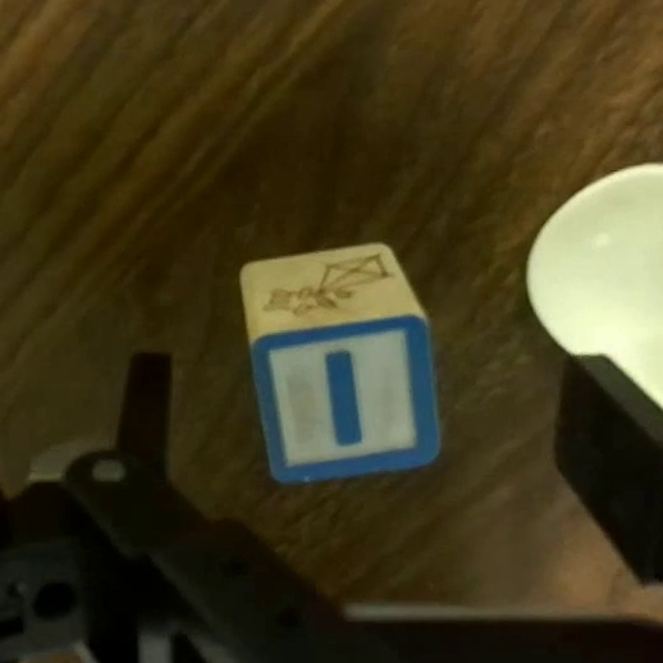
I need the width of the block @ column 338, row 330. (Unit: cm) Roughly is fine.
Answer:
3cm
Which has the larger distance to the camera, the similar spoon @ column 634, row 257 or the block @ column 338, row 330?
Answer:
the similar spoon
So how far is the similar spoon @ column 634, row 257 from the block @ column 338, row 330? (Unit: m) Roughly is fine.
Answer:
0.06m
